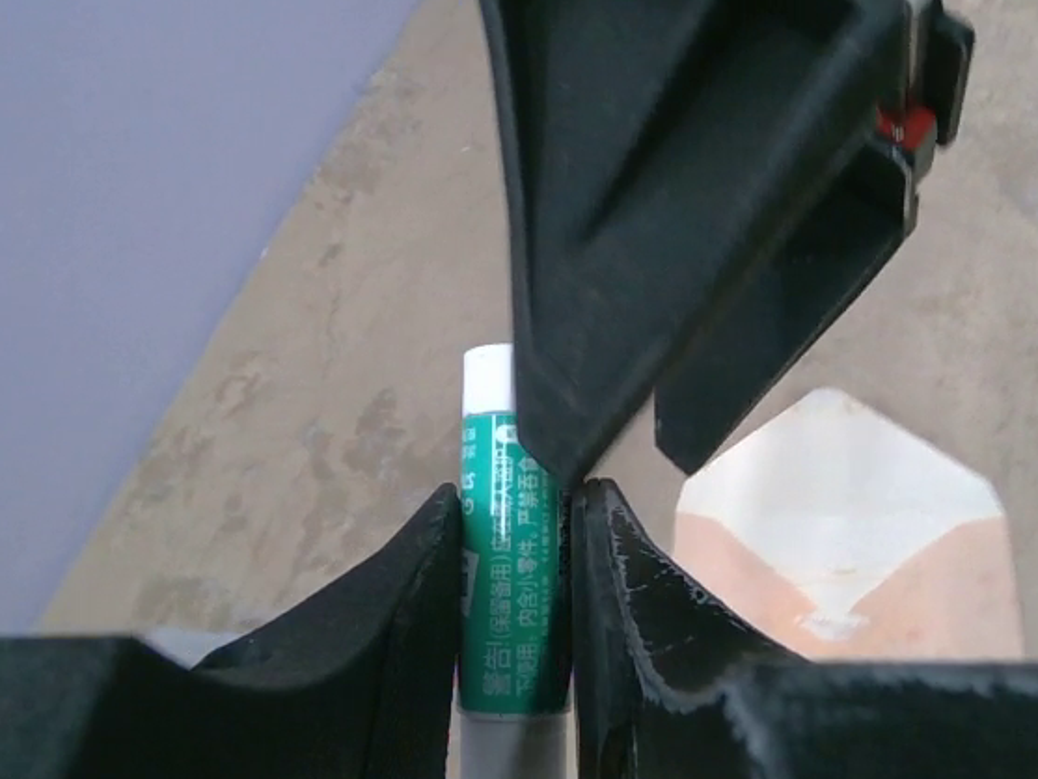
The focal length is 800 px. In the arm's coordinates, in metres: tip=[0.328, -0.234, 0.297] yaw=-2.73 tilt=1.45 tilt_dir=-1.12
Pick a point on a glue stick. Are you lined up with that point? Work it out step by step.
Glue stick: at (515, 584)
Where the gripper would land if lowered straight down: (532, 494)
Gap right in the image ≈ 0.004 m
Gap up in the image ≈ -0.021 m
Image right, in the arm's axes = (cos(yaw), sin(yaw)) = (cos(-2.73), sin(-2.73)) = (-0.916, -0.400)
Image up, in the arm's axes = (-sin(yaw), cos(yaw)) = (0.400, -0.916)
Move = gap right × image right + gap up × image up = 0.004 × (-0.916, -0.400) + (-0.021) × (0.400, -0.916) = (-0.012, 0.018) m
Goal = tip + move = (0.328, -0.234) + (-0.012, 0.018) = (0.316, -0.216) m
Length of the move = √((-0.012)² + 0.018²) = 0.022 m
Lined up (within 0.02 m)? 0.022 ≥ 0.02, so no
